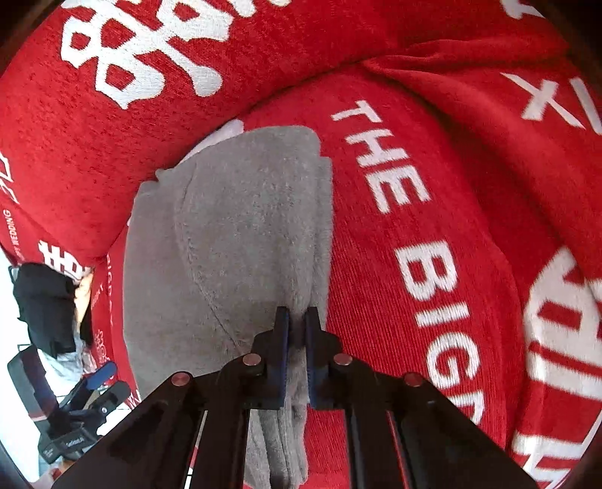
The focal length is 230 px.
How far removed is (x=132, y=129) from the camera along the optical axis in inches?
6.34

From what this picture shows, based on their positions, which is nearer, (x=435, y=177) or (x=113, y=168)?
(x=435, y=177)

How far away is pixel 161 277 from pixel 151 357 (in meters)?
0.072

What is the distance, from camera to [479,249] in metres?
0.106

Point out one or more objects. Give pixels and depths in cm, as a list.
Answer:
- red sofa cover (433, 158): 12.5 cm

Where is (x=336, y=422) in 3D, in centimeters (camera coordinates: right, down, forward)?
(2.7, 11.1, 12.2)

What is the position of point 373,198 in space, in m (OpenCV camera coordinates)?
(0.049, -0.035, 0.138)

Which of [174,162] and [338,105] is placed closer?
[338,105]

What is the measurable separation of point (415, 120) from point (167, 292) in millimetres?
228

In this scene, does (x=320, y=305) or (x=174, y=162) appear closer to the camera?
(x=320, y=305)

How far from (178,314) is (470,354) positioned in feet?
0.632

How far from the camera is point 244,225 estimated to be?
136mm

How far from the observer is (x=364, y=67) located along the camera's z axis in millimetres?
152

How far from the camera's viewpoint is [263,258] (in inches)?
5.04

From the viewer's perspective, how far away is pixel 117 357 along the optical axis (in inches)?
15.64

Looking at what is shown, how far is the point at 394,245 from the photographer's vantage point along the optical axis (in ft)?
0.418

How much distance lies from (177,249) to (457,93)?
0.240 metres

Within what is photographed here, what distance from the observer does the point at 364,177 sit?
0.142m
